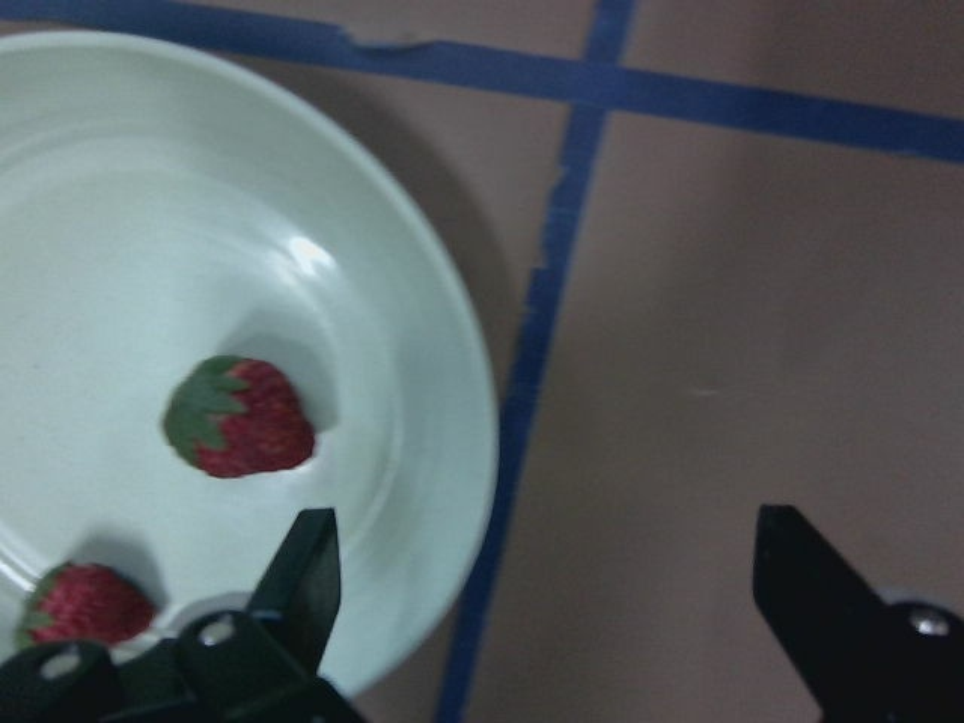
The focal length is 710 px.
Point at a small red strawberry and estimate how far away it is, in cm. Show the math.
Location: (235, 422)
Edges: (165, 426), (298, 405)
Size in pixels = sqrt((298 - 165)^2 + (426 - 405)^2) = 135 px
Actual size: about 3.6 cm
Depth = focal length * actual size / size in pixels = 710 * 3.6 / 135 = 18.9 cm
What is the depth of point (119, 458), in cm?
20.6
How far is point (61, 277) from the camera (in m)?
0.19
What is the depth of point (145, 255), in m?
0.18
